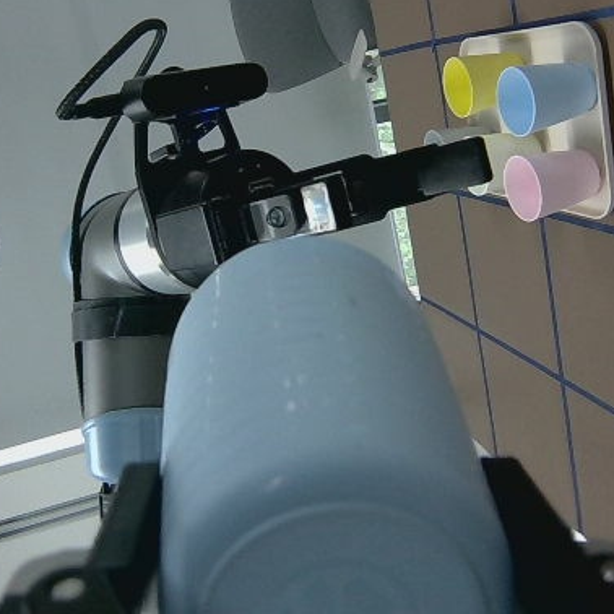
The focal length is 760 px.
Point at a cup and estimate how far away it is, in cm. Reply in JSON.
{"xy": [544, 184], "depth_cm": 81.2}
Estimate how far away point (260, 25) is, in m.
2.21
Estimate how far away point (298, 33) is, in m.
2.21
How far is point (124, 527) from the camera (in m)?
0.13
